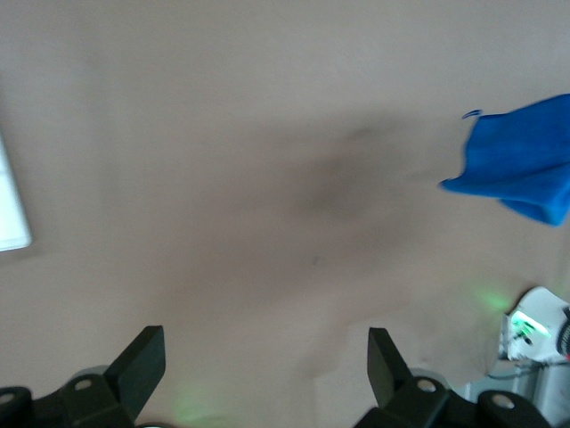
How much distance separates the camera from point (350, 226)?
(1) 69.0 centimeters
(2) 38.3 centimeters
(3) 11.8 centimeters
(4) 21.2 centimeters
1
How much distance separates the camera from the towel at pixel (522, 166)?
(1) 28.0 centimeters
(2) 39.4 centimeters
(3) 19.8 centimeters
2
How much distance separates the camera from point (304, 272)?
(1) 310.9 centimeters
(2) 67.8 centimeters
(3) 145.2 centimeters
2
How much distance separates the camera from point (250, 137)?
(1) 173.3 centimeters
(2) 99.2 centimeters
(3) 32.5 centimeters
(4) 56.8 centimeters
4
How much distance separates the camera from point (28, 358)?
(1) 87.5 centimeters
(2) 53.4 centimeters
2
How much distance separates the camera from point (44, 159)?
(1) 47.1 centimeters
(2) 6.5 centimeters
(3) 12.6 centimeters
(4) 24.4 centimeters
1
